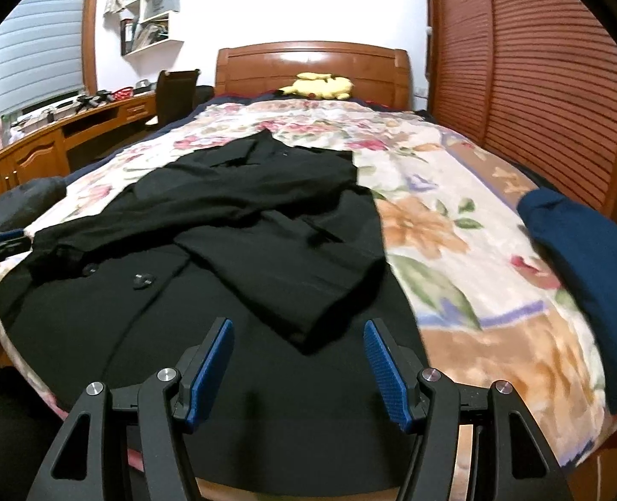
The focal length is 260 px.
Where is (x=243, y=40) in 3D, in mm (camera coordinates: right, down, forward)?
(-464, -1565, 1482)

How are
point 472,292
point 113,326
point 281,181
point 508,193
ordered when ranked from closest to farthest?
point 113,326, point 472,292, point 281,181, point 508,193

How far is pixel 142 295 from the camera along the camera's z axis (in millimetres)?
170

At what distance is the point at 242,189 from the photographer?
281 mm

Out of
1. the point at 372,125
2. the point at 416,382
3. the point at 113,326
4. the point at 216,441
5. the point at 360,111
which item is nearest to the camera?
the point at 416,382

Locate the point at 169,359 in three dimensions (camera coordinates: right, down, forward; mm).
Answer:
(-82, 64, 133)

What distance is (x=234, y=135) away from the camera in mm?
888

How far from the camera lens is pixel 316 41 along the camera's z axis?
4.723 ft

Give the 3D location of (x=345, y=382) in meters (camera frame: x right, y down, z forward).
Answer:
(0.021, 0.073, 0.135)

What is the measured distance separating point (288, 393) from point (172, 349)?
0.246ft

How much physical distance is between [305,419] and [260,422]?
0.023 meters

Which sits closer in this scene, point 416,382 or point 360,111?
point 416,382

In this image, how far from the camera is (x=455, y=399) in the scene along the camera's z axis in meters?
0.060

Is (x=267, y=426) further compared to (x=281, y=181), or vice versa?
(x=281, y=181)

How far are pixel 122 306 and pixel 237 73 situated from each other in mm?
1982

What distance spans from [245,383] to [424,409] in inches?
3.95

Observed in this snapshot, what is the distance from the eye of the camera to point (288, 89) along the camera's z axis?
1.448m

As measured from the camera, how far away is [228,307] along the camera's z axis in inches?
6.73

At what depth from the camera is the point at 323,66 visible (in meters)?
1.509

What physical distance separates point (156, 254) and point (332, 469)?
0.697 feet

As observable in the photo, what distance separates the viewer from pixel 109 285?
0.174m

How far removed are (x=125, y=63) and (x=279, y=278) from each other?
8.167ft
